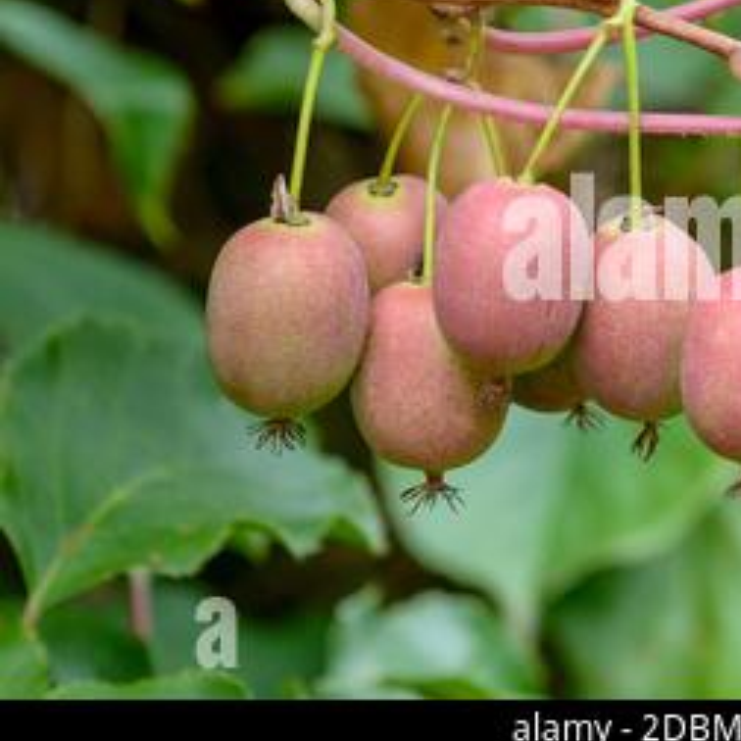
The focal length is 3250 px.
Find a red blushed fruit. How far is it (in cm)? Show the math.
Position in the image: (639, 321)
Endpoints: (636, 451), (654, 216)
Span in the image = √((654 - 636)² + (451 - 216)²) = 236 px
True span ≈ 2.7 cm
Depth = focal length × true span / span in the image = 3250 × 2.7 / 236 = 37.2 cm
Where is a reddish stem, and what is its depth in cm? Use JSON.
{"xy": [574, 116], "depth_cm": 38.2}
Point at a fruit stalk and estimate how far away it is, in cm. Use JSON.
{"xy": [633, 95], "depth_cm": 37.2}
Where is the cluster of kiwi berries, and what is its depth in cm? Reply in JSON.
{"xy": [642, 336], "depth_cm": 37.5}
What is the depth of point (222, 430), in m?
0.521
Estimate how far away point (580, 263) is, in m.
0.374
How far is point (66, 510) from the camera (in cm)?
49.7
